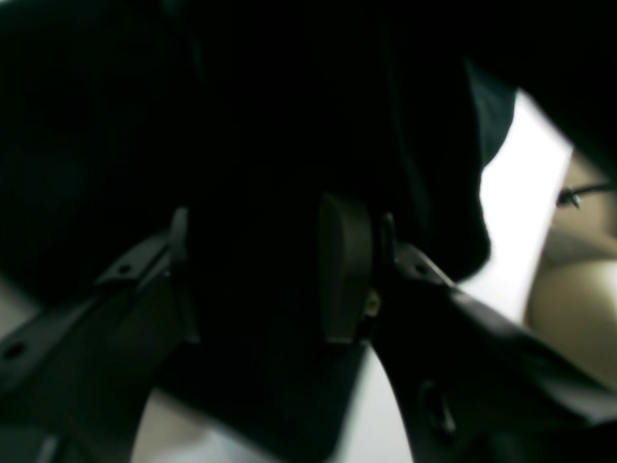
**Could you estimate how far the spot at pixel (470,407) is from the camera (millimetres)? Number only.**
65

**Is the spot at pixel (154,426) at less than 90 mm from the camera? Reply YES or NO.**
NO.

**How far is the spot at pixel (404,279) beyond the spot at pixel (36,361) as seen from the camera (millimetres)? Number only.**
33

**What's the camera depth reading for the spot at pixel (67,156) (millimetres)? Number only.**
99

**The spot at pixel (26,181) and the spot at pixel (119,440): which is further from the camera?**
spot at pixel (26,181)

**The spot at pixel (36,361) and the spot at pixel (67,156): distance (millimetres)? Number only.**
72

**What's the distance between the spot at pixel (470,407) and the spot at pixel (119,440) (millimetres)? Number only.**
71

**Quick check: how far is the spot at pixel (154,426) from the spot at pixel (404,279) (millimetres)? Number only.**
102

